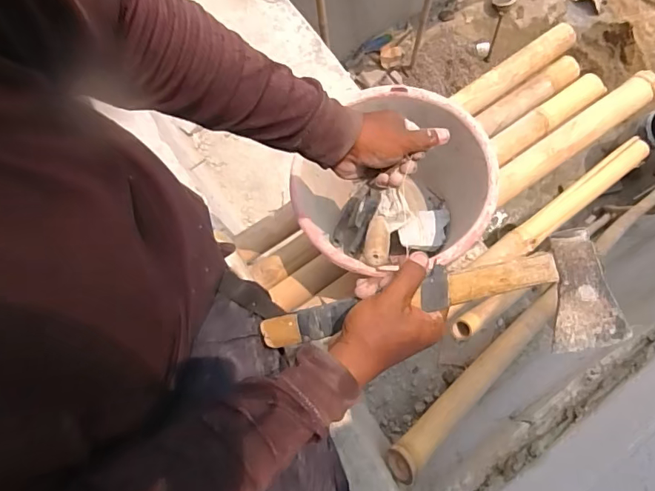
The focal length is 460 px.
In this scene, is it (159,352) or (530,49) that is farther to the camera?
(530,49)

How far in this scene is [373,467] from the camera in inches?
30.38

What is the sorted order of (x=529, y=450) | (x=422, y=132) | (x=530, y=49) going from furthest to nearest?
(x=530, y=49) > (x=529, y=450) > (x=422, y=132)

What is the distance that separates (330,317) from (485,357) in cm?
78.1

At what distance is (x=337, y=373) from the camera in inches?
14.78

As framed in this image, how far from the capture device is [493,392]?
1.26 meters

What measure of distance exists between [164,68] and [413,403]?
3.942 feet

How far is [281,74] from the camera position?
0.43m

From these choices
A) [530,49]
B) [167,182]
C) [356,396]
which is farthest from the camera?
[530,49]

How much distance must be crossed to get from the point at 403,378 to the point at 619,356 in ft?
2.14

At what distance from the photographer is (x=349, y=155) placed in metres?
0.47

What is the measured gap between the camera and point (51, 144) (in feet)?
0.79

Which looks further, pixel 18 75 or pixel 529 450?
pixel 529 450

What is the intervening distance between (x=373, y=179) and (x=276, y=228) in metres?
0.36

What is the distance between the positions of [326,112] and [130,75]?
0.537 feet

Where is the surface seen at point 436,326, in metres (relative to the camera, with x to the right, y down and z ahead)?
(0.100, 0.074, 0.407)

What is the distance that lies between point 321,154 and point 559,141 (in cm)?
57.1

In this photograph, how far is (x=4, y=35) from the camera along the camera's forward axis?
0.23 metres

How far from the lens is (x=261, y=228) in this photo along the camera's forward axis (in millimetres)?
850

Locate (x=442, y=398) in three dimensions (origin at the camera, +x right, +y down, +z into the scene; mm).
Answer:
(256, 338, 992)

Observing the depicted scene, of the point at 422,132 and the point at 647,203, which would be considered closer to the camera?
the point at 422,132

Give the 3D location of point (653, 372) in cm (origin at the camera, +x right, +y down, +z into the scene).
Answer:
(53.9, 20.9, 70.4)

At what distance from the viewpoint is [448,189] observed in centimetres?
80.9
